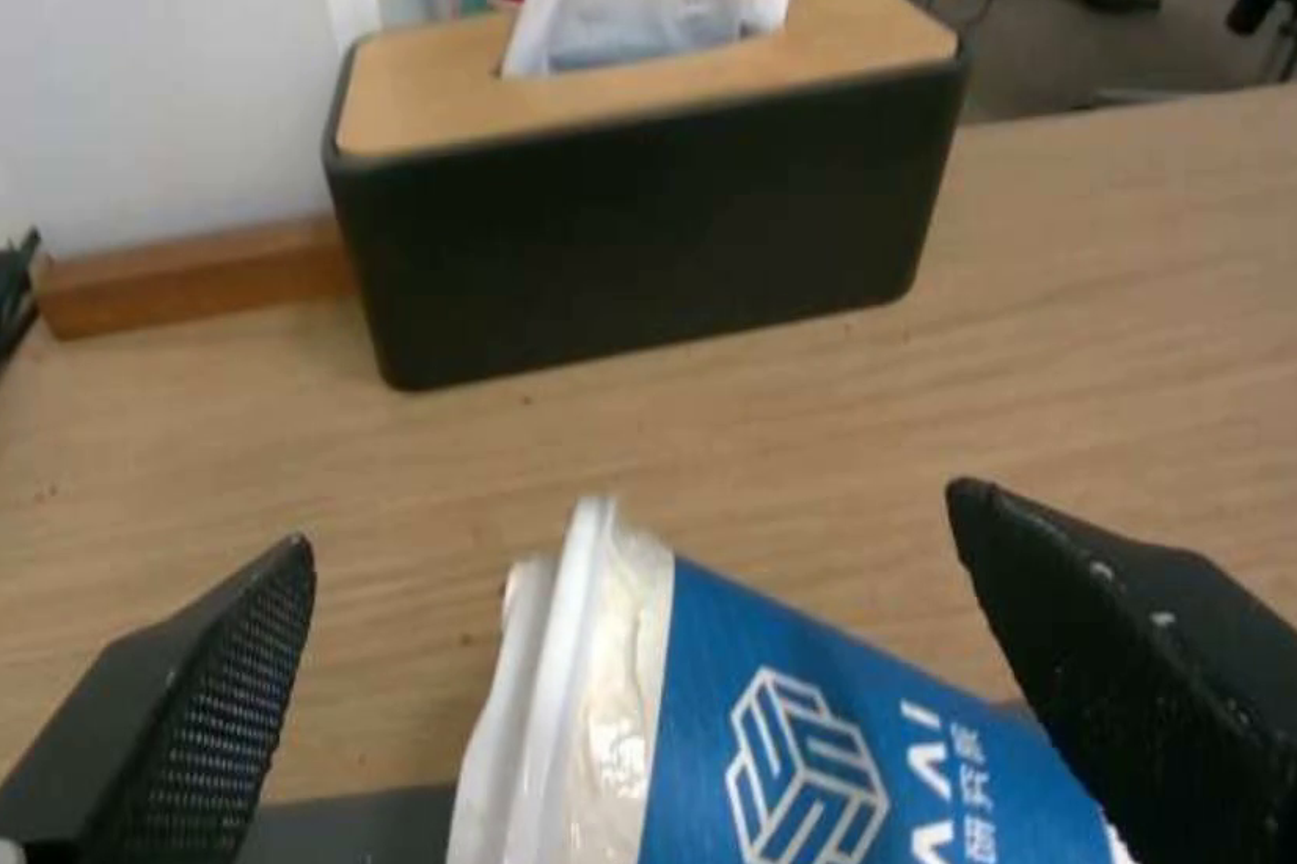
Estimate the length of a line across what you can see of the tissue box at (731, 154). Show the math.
True size ≈ 24.1 cm
Edge pixels: (338, 222), (957, 115)
Apparent size = √((957 - 338)² + (222 - 115)²) = 628 px
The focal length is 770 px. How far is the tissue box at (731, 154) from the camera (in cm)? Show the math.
Distance = focal length × true size / apparent size = 770 × 24.1 / 628 = 29.5 cm
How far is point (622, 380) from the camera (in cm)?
32.8
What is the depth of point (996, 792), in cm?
14.3
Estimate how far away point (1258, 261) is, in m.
0.335
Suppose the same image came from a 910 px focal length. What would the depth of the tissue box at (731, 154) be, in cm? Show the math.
Distance = focal length × true size / apparent size = 910 × 24.1 / 628 = 34.9 cm
